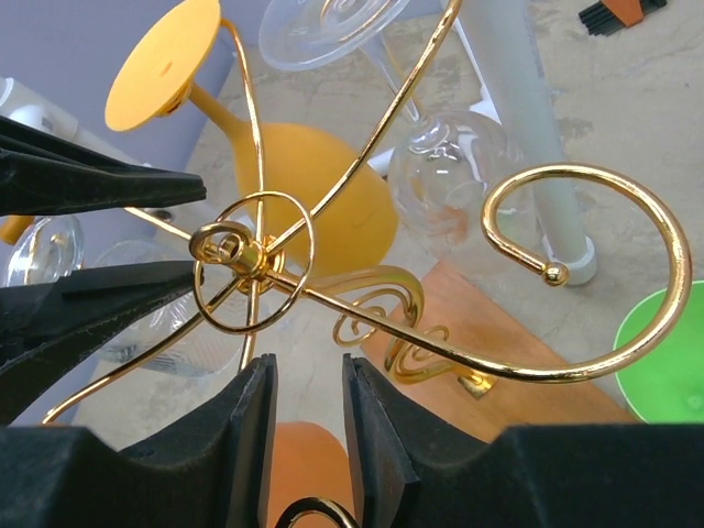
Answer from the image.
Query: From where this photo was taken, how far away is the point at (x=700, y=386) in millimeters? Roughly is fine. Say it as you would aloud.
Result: Three hundred twelve millimetres
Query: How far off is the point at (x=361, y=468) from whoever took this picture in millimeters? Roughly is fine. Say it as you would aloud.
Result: One hundred one millimetres
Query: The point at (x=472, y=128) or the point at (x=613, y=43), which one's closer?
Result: The point at (x=472, y=128)
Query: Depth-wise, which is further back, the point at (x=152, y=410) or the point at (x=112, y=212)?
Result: The point at (x=112, y=212)
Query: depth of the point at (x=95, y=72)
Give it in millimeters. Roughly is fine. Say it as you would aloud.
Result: Six hundred seventy-one millimetres
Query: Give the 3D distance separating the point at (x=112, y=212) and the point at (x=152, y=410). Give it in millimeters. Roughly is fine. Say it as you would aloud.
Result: Three hundred fifteen millimetres
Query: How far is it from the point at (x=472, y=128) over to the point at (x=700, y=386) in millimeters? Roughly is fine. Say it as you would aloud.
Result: Two hundred twenty-eight millimetres
